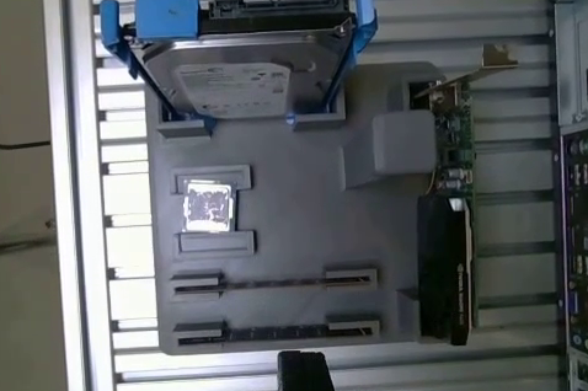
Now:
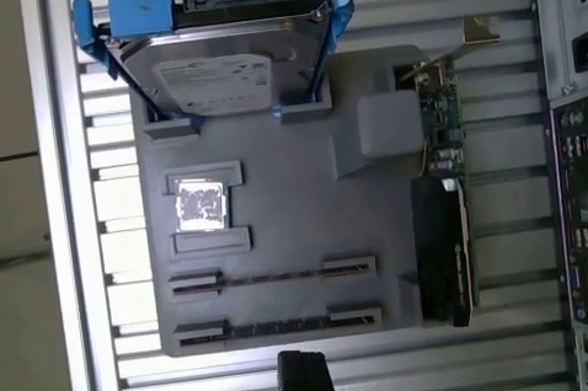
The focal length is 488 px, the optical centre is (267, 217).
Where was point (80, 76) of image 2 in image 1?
[97, 70]
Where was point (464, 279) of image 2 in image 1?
[464, 299]
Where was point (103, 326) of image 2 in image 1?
[103, 320]
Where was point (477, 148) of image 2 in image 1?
[486, 168]
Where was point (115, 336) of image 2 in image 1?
[113, 330]
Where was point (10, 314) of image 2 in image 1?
[5, 297]
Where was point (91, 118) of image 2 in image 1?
[105, 112]
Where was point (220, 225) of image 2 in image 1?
[226, 228]
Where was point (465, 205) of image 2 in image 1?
[471, 226]
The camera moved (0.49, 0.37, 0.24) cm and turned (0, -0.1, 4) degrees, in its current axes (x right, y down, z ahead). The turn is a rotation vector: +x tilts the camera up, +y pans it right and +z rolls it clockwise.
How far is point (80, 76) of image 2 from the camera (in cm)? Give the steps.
Match in image 1: (97, 70)
Lens distortion: small
Corrected for the turn = (97, 70) rotated by (0, 0.1, -4) degrees = (88, 82)
Disparity in x = 88 - 80 = 8 px, too small to triangulate
Depth ≈ 35.9 cm
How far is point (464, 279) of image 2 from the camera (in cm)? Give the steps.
Match in image 1: (464, 299)
Lens distortion: small
Corrected for the turn = (464, 299) rotated by (0, 0.1, -4) degrees = (470, 285)
Disparity in x = 470 - 464 = 6 px, too small to triangulate
Depth ≈ 28.3 cm
